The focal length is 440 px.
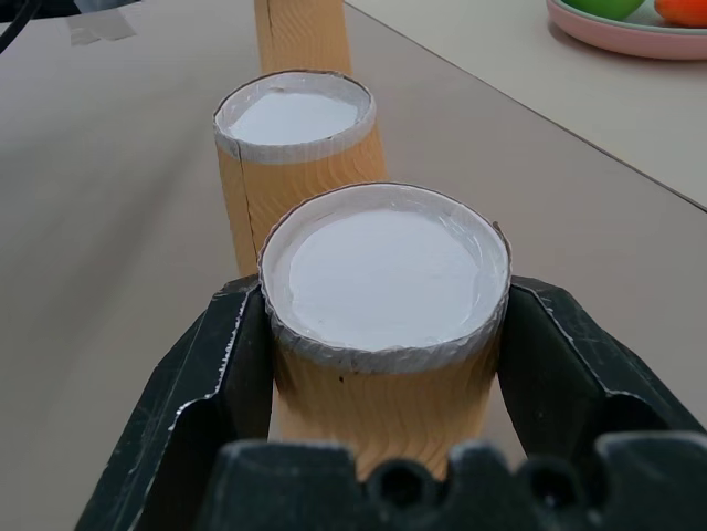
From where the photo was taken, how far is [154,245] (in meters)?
0.228

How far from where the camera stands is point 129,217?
0.810 feet

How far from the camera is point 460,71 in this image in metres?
0.377

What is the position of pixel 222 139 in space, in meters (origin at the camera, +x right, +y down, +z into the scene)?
(-0.040, -0.040, 0.138)

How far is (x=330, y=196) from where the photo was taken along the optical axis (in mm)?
110

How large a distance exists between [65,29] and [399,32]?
39.3 centimetres

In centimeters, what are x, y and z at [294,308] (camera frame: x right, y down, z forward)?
(-1.0, 0.8, 8.4)

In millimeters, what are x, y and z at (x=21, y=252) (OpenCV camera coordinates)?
(-173, -7, 228)

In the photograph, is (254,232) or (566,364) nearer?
(566,364)

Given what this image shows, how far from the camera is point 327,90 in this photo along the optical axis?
156 mm

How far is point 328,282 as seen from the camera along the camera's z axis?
0.091m

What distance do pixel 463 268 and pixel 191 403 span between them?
0.059 metres

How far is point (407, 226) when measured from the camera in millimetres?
104

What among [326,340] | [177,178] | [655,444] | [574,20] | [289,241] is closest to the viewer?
[655,444]

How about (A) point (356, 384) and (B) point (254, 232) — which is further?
(B) point (254, 232)

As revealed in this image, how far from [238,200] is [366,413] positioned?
93 millimetres

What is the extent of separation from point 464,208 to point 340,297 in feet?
0.131

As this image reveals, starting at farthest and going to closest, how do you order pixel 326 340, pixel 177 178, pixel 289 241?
pixel 177 178 → pixel 289 241 → pixel 326 340

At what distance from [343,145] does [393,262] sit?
0.181ft

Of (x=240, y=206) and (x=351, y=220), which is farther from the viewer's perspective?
(x=240, y=206)

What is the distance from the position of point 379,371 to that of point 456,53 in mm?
406

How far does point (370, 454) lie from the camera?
8.6 centimetres

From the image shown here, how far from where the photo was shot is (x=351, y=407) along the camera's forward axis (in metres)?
0.081
